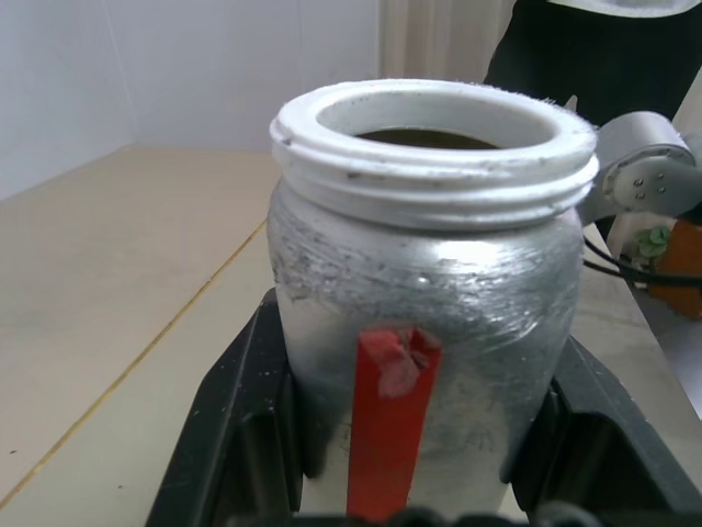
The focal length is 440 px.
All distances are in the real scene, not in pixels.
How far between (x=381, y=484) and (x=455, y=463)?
0.037ft

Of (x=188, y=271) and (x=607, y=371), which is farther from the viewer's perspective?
(x=188, y=271)

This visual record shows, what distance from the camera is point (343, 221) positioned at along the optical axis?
0.05 m

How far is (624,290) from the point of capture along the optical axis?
1.210 ft

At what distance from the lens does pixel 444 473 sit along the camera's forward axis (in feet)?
0.21

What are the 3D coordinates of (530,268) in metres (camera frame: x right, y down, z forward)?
(0.022, 0.000, 0.054)

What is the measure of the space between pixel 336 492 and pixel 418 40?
0.94 meters

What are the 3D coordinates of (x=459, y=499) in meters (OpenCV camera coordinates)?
(0.017, 0.036, 0.067)

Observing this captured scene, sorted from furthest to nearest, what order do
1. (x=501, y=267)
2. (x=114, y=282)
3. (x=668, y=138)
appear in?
(x=114, y=282)
(x=668, y=138)
(x=501, y=267)

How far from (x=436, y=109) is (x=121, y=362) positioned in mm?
331

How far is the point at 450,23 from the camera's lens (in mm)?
876

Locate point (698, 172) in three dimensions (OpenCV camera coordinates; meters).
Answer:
(0.207, -0.055, 0.254)

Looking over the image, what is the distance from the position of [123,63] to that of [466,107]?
0.90 m

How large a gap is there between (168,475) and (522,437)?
0.167 feet

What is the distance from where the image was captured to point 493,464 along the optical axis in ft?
0.21

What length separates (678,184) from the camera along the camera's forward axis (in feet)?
0.85

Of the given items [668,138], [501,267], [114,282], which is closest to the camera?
[501,267]

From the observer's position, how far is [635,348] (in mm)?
310

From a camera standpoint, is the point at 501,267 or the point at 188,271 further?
the point at 188,271

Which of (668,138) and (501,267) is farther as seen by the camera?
(668,138)

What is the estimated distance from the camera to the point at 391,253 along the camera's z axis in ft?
0.17

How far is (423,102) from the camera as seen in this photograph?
0.216 ft
